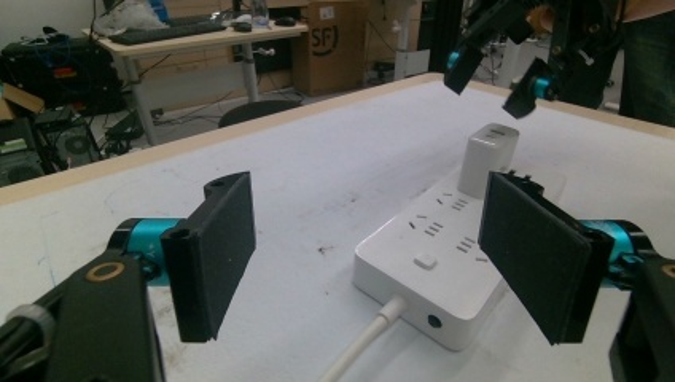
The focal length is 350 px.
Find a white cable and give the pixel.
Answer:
(362, 344)

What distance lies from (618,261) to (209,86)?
78.10 inches

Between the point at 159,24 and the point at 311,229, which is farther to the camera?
the point at 159,24

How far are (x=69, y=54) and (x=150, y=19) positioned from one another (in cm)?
114.3

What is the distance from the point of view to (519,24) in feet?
0.938

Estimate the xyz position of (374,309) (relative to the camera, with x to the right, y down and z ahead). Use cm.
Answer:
(2.5, 7.9, 23.1)

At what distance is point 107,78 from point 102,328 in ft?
9.299

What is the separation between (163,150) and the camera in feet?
1.424

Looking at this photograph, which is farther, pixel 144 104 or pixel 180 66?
pixel 180 66

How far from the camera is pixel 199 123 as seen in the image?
223.9 centimetres

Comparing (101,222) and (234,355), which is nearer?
(234,355)

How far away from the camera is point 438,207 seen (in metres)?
0.278

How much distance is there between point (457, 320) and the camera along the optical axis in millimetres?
191

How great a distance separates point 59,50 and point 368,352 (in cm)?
274.8

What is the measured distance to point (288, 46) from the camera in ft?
8.837

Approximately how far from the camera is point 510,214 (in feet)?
0.310

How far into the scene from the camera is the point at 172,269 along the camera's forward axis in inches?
2.81

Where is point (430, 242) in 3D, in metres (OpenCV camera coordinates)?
(0.065, 0.036, 0.242)
